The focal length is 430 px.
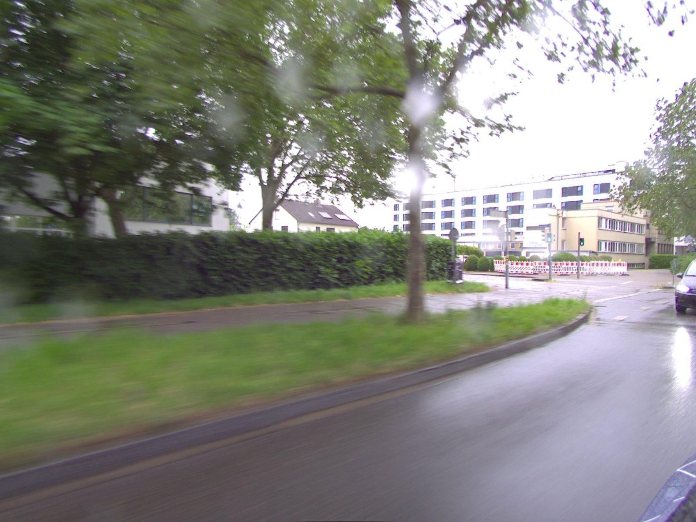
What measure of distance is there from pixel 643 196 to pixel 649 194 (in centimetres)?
273

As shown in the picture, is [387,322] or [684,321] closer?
[387,322]

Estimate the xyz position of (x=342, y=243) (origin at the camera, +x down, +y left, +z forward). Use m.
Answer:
(-0.69, 0.21, 18.03)

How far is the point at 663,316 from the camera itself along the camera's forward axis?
465 inches

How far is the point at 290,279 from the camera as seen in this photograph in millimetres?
16664

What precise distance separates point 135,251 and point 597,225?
2128 inches

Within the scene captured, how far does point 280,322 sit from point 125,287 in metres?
6.59

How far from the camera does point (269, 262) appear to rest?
16203 mm

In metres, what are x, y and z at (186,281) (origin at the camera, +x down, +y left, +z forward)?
(0.65, 5.36, 14.29)

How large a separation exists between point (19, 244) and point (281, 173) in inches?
834

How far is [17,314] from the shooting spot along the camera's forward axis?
30.1 ft

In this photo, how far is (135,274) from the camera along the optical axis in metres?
13.3

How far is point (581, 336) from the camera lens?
8.78 m

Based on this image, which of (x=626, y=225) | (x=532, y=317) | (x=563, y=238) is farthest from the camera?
(x=626, y=225)

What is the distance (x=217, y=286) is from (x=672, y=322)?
43.4 ft

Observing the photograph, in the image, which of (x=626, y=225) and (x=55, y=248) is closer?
(x=55, y=248)

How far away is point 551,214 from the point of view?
170 feet

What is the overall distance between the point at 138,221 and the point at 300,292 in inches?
829

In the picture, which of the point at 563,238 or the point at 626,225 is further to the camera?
the point at 626,225

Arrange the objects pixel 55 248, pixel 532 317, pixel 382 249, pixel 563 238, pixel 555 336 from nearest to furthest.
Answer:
pixel 555 336
pixel 532 317
pixel 55 248
pixel 382 249
pixel 563 238

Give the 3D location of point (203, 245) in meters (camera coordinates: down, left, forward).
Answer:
(-0.50, 4.93, 14.68)

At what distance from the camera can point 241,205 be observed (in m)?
14.3

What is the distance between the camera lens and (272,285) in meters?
16.1
